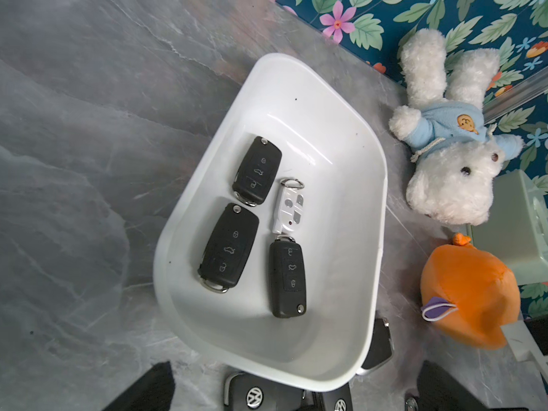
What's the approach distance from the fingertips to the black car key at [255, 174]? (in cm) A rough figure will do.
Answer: 17 cm
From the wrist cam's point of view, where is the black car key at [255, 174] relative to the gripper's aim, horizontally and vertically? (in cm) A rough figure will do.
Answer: 4 cm to the left, then 2 cm up
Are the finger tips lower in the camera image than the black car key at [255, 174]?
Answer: yes
